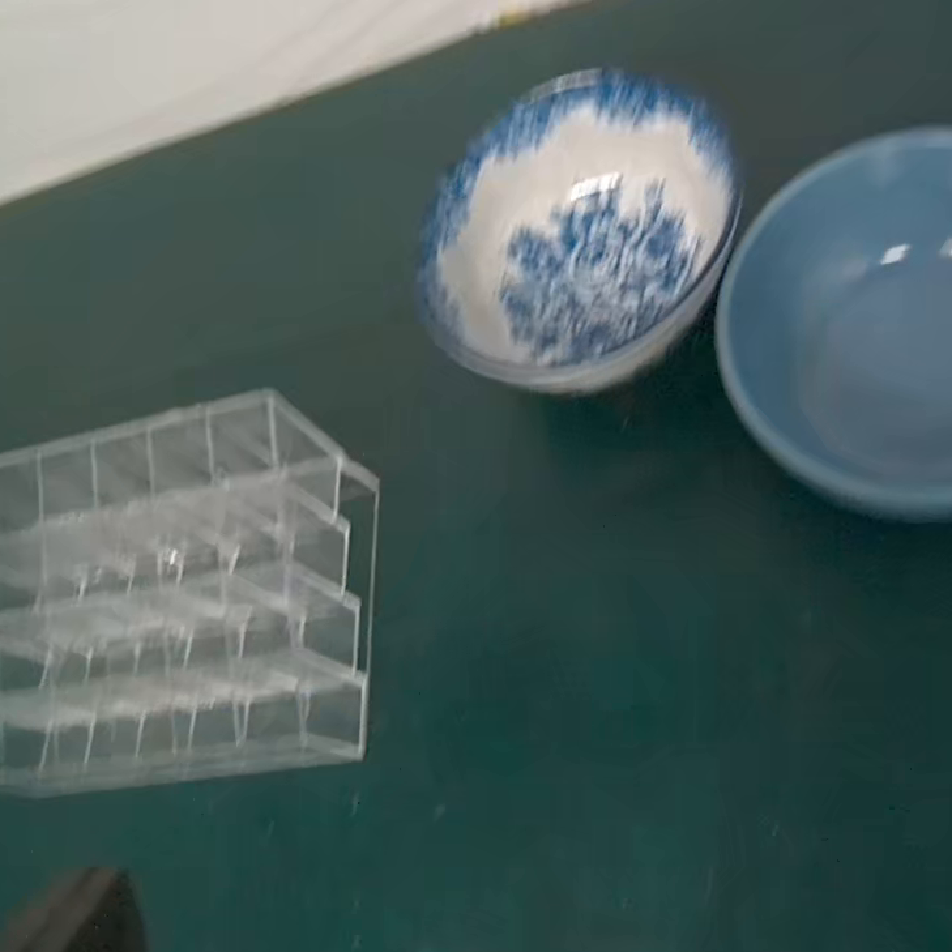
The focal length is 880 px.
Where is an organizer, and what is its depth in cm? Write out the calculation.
Pixel: (156, 560)
Opposite edges: (145, 418), (175, 779)
Size in pixels = √((175 - 145)² + (779 - 418)²) = 362 px
True size ≈ 15.5 cm
Depth = focal length · true size / size in pixels = 880 · 15.5 / 362 = 37.7 cm
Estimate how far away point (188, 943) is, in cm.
29.8
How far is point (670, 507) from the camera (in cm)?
30.9
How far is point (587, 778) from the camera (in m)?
0.279
